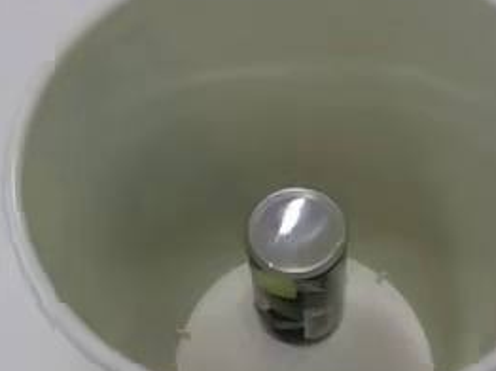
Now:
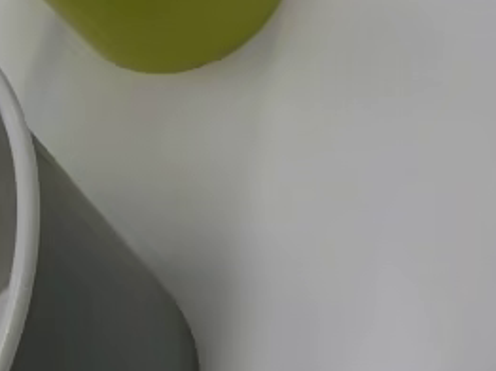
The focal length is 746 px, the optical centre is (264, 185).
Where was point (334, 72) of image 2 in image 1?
out of view
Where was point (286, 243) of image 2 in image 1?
out of view
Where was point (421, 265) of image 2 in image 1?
out of view
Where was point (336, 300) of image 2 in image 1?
out of view
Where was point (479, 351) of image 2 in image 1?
out of view
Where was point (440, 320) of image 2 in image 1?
out of view
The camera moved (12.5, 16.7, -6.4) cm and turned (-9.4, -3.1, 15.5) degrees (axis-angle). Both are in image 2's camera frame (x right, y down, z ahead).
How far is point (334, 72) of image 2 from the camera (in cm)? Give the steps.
Same point in image 1: out of view, so can't triangulate
Depth by eye ≈ 46.1 cm
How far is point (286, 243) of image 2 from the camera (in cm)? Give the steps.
Same point in image 1: out of view, so can't triangulate
Depth by eye ≈ 42.5 cm
